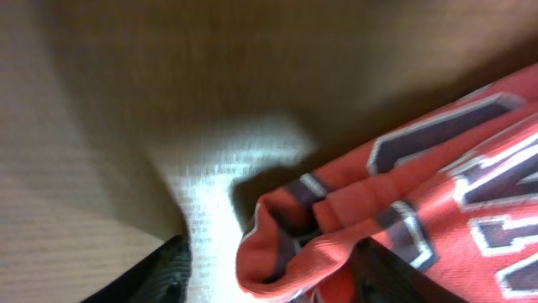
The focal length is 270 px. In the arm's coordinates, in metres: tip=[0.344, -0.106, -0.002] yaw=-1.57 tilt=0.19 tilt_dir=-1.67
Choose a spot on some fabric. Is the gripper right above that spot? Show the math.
Fabric: at (430, 190)
Going straight down, the gripper lands at: (268, 248)
Gap right in the picture ≈ 0.049 m
Gap up in the picture ≈ 0.026 m
Picture right, in the arm's axes = (cos(yaw), sin(yaw)) = (cos(-1.57), sin(-1.57)) = (0.001, -1.000)
Picture up, in the arm's axes = (-sin(yaw), cos(yaw)) = (1.000, 0.001)
Move = gap right × picture right + gap up × picture up = 0.049 × (0.001, -1.000) + 0.026 × (1.000, 0.001) = (0.026, -0.049) m
New position = tip + move = (0.344, -0.106) + (0.026, -0.049) = (0.370, -0.155) m
Distance to move = √(0.026² + (-0.049)²) = 0.055 m
Lined up (within 0.02 m)? 0.055 ≥ 0.02, so no
